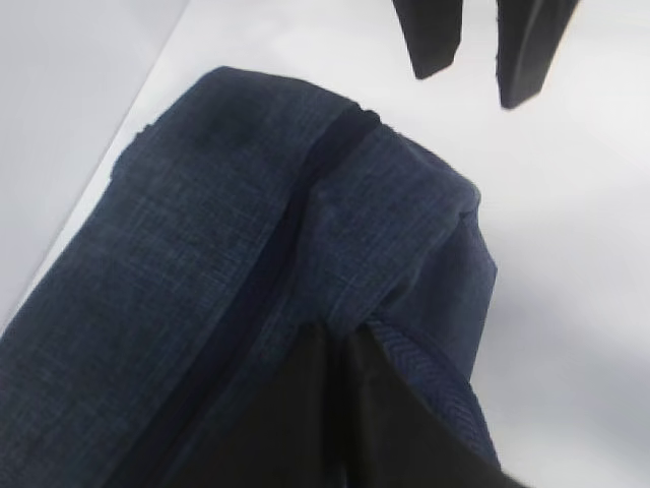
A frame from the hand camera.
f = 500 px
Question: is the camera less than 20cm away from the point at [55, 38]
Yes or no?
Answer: No

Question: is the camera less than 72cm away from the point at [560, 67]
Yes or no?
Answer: Yes

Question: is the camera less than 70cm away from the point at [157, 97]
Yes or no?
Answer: Yes

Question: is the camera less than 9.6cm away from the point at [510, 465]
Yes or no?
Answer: No

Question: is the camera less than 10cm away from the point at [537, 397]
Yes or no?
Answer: No

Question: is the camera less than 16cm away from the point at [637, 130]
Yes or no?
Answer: No

